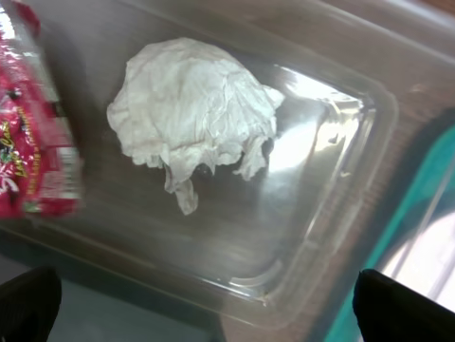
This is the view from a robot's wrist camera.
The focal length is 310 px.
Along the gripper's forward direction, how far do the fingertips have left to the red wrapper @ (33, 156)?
~0.10m
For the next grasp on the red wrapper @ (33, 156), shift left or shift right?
left
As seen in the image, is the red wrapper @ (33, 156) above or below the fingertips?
above
